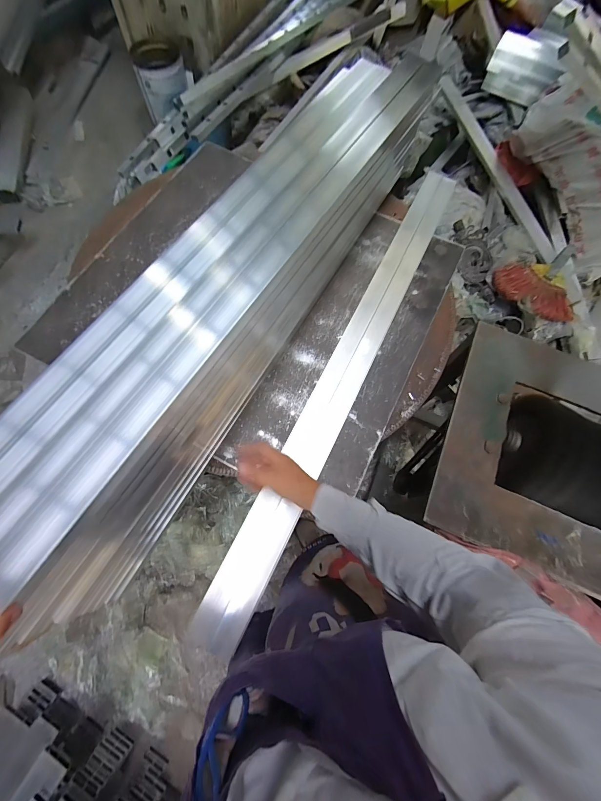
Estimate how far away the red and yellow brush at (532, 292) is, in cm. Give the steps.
Opposite edges: (493, 272), (573, 315)
Real span parallel to the image plane ≈ 37.2 cm
Apparent span = sqrt((573 - 493)^2 + (315 - 272)^2) = 91 px
Focal length ≈ 320 px
Depth = focal length * real span / apparent span = 320 * 37.2 / 91 = 130.8 cm
